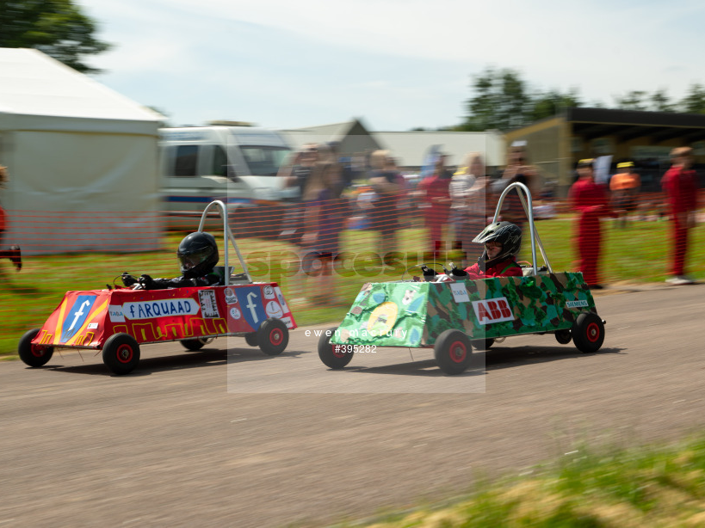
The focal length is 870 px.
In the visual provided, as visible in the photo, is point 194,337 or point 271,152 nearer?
point 194,337

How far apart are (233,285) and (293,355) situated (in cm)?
105

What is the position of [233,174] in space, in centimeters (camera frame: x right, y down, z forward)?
(-256, -192, 1884)

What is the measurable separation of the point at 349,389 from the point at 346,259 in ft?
23.0

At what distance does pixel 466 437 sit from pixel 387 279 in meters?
8.24

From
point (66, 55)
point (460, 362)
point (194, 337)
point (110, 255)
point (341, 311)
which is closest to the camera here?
point (460, 362)

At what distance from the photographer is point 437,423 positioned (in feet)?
18.9

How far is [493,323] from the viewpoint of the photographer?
791cm

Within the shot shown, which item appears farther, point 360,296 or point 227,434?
point 360,296

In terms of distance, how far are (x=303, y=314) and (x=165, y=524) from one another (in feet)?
28.3

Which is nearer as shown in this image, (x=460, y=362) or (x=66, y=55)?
(x=460, y=362)

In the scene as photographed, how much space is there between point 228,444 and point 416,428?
120 cm

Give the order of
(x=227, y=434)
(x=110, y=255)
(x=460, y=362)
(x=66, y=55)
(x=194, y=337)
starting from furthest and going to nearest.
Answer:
(x=66, y=55)
(x=110, y=255)
(x=194, y=337)
(x=460, y=362)
(x=227, y=434)

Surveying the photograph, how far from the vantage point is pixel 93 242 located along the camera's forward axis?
53.8 feet

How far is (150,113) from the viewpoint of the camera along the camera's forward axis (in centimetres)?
1799

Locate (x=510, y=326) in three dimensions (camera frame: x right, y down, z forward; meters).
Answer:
(1.45, 0.57, 8.01)

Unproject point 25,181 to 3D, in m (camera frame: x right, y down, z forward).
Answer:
(-6.20, -1.58, 16.57)

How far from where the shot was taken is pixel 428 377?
749 cm

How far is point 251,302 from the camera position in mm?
9575

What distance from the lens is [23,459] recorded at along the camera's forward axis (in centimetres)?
528

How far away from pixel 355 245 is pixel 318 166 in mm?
1897

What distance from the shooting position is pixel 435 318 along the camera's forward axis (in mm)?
7516

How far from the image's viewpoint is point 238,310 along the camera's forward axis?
9.44m
